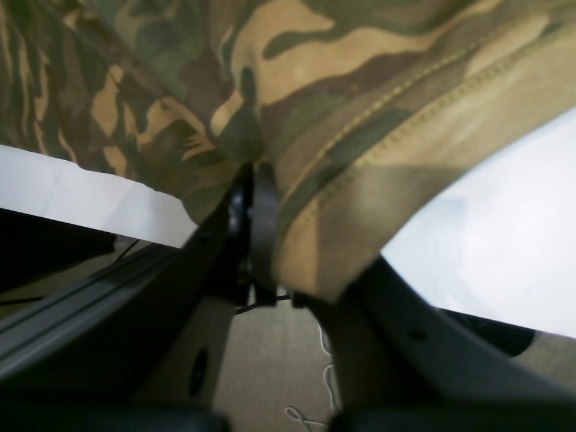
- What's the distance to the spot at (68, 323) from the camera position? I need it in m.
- 0.236 m
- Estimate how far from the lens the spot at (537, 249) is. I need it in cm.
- 14.3 cm
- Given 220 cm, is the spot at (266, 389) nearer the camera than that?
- yes
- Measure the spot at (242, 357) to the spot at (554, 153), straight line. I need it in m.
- 1.243 m
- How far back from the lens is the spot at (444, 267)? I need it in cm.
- 15.8 cm
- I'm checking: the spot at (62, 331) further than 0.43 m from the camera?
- no
